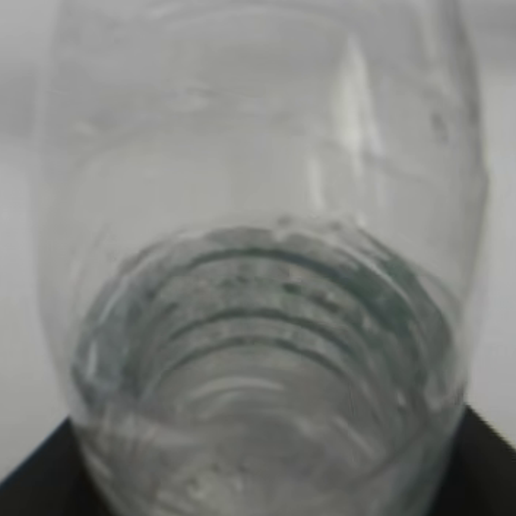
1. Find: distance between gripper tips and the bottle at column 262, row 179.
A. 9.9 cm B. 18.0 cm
B
